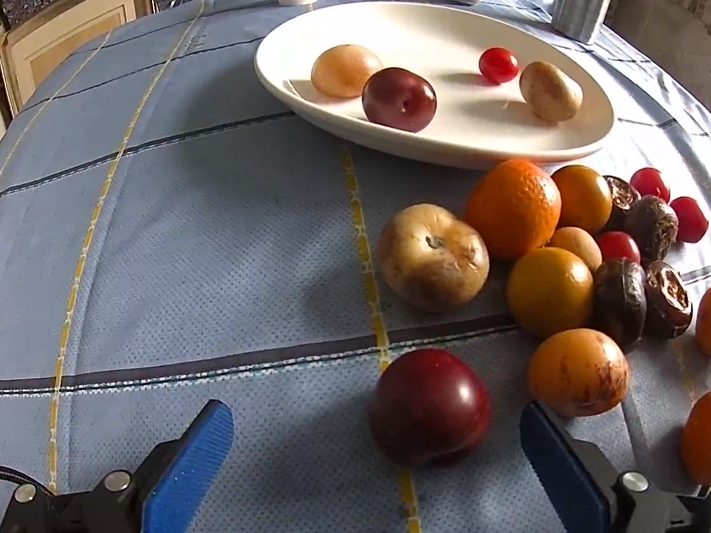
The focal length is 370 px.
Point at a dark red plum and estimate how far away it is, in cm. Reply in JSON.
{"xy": [429, 407], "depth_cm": 10.4}
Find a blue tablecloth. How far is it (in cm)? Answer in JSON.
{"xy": [169, 268], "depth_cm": 16.0}
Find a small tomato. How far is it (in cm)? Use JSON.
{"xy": [498, 64], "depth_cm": 22.3}
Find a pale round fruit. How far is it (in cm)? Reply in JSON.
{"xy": [346, 70], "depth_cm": 19.3}
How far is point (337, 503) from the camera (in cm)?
11.8
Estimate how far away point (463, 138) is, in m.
0.199
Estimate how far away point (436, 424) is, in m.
0.103
